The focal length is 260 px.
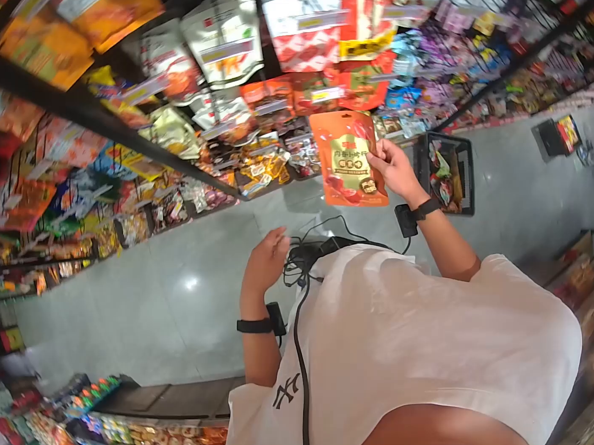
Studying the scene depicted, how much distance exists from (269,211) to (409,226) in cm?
108.5

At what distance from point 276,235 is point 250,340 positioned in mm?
217

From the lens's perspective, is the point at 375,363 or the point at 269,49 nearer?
the point at 375,363

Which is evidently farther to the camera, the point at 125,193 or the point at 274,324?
the point at 125,193

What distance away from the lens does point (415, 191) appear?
1.467ft

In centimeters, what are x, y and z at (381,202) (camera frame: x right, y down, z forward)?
(18.6, -4.4, 55.0)

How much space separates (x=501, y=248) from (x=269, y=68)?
5.669 ft

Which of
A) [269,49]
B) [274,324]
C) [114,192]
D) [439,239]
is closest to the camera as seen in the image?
[439,239]

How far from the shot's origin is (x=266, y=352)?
419mm

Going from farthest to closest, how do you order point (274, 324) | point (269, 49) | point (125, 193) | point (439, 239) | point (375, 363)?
point (125, 193) → point (269, 49) → point (274, 324) → point (439, 239) → point (375, 363)

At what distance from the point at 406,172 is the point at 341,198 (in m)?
0.177

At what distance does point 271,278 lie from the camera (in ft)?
1.532

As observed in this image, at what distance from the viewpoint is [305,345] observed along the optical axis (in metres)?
0.315

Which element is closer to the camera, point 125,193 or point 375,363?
point 375,363

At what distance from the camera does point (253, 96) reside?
69.9 cm

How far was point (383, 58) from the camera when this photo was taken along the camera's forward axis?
0.652m

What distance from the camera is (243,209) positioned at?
4.782 ft

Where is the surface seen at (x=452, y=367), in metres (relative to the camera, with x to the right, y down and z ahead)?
(0.131, 0.124, 0.166)

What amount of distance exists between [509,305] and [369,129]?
1.254 feet

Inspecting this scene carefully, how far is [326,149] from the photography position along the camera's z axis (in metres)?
0.536

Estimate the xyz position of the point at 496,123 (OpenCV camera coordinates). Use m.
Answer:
(1.232, -0.622, 1.178)

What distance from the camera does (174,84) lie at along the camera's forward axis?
1.755 feet

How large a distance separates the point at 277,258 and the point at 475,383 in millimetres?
392
